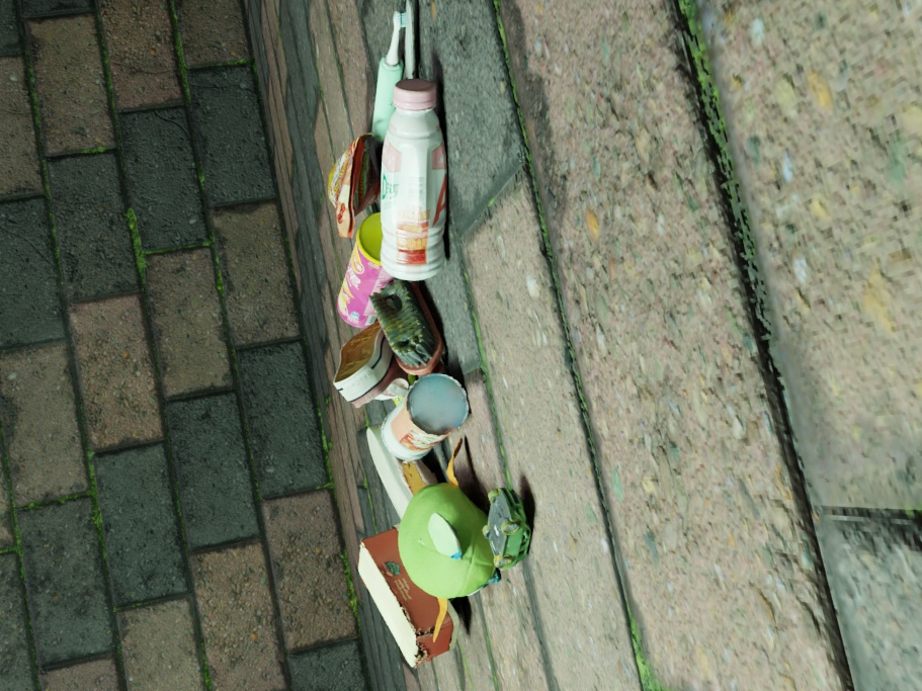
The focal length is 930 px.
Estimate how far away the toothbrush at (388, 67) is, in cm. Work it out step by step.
Edges: (399, 12), (380, 140)
Actual size across the line of sight ≈ 14.5 cm
Size in the image = √((399 - 380)² + (140 - 12)²) = 129 px
Distance from the camera = focal length · actual size / size in the image = 930 · 14.5 / 129 = 104.5 cm
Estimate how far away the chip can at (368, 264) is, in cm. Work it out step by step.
Edges: (380, 213), (348, 324)
Actual size across the line of sight ≈ 14.9 cm
Size in the image = √((380 - 348)² + (324 - 213)²) = 116 px
Distance from the camera = focal length · actual size / size in the image = 930 · 14.9 / 116 = 119.5 cm
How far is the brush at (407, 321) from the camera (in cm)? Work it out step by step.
Edges: (392, 280), (439, 371)
Actual size across the line of sight ≈ 12.1 cm
Size in the image = √((439 - 392)² + (371 - 280)²) = 102 px
Distance from the camera = focal length · actual size / size in the image = 930 · 12.1 / 102 = 110.3 cm
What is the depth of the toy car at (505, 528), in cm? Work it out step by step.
Edges: (493, 489), (517, 564)
Actual size across the line of sight ≈ 7.2 cm
Size in the image = √((517 - 493)² + (564 - 489)²) = 79 px
Distance from the camera = focal length · actual size / size in the image = 930 · 7.2 / 79 = 84.8 cm
